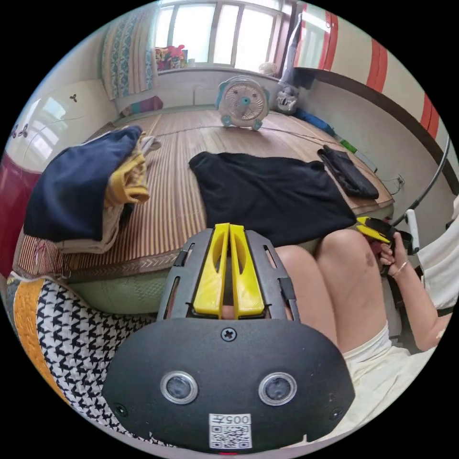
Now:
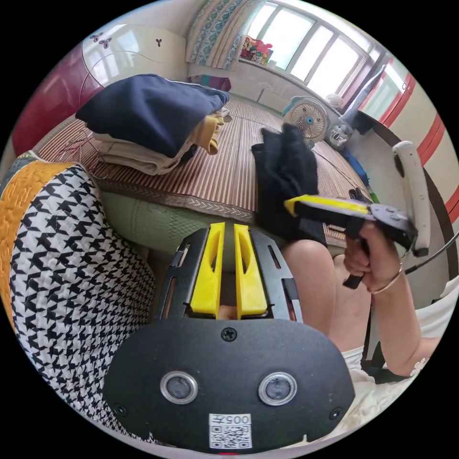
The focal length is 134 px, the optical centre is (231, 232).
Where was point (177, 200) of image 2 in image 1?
[131, 267]
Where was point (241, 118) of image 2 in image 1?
[176, 133]
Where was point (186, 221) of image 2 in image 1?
[147, 284]
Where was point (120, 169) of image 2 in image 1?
[80, 257]
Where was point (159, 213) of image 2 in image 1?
[124, 286]
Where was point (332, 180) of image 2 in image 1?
[294, 150]
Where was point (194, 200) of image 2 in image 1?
[145, 260]
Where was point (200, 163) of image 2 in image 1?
[141, 214]
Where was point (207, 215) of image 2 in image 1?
[161, 271]
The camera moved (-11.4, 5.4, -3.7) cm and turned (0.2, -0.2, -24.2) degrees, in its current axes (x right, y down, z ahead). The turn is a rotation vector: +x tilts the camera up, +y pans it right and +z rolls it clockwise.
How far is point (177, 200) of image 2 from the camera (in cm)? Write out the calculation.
In image 1: (131, 267)
Lens distortion: too large to triangulate
Depth ≈ 28.6 cm
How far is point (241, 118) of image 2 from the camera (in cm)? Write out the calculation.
In image 1: (176, 133)
Lens distortion: too large to triangulate
Depth ≈ 65.6 cm
